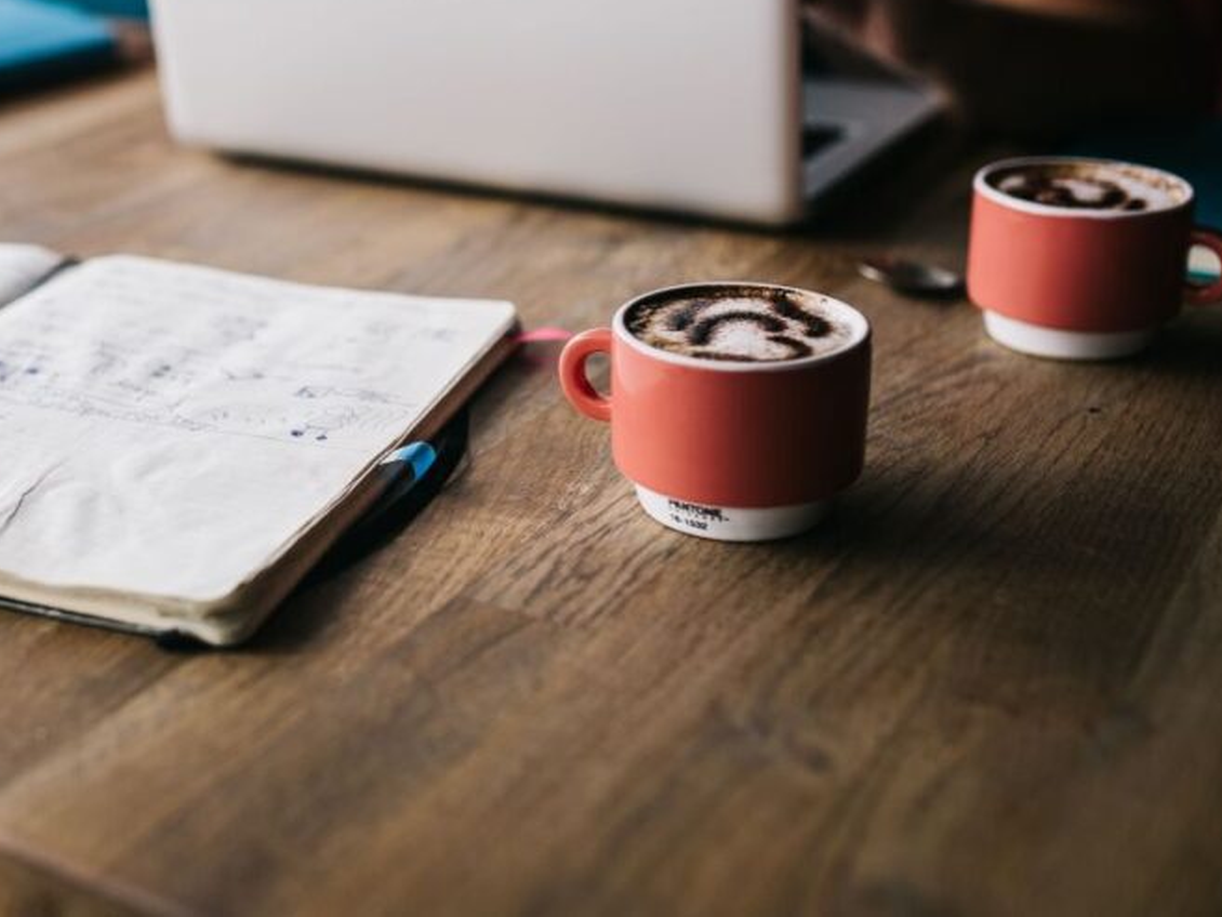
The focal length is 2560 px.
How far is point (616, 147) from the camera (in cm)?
95.4
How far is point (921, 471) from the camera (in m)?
0.76
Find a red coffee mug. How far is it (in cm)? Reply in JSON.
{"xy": [730, 425], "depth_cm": 70.1}
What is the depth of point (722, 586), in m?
0.70
